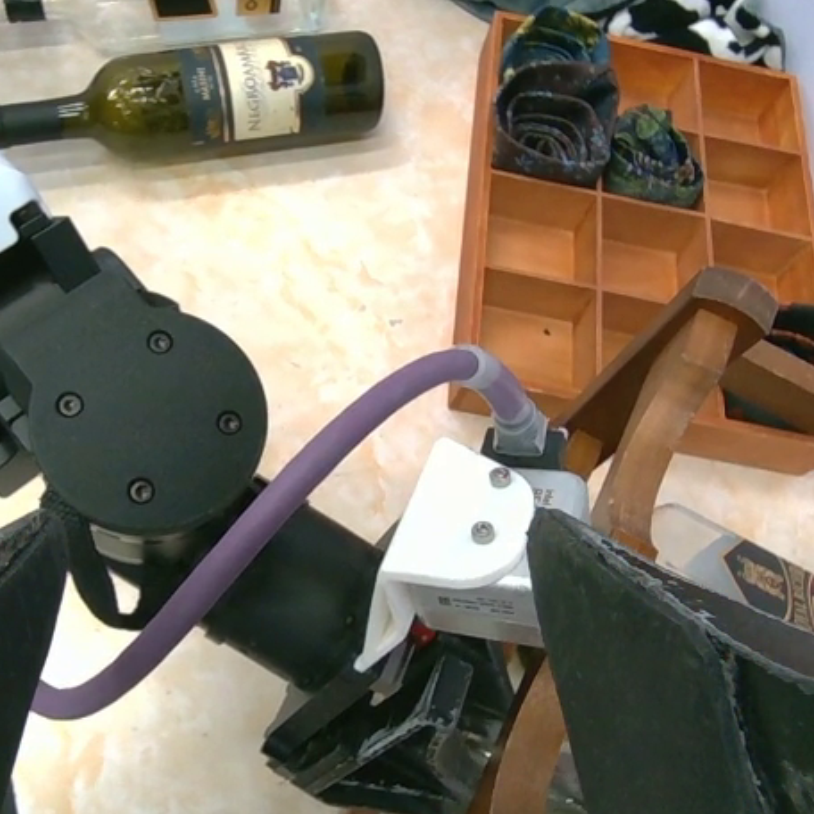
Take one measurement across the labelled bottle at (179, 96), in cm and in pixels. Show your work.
True size ≈ 7.1 cm
Edge pixels: (174, 51), (186, 155)
Size in the image = √((186 − 174)² + (155 − 51)²) = 105 px
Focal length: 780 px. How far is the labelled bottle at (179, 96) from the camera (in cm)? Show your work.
Depth = focal length × true size ÷ size in the image = 780 × 7.1 ÷ 105 = 52.7 cm
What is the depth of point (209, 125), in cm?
55.5
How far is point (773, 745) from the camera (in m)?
0.071
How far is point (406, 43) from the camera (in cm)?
67.4
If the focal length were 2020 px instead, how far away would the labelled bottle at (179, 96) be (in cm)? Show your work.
Depth = focal length × true size ÷ size in the image = 2020 × 7.1 ÷ 105 = 136.6 cm
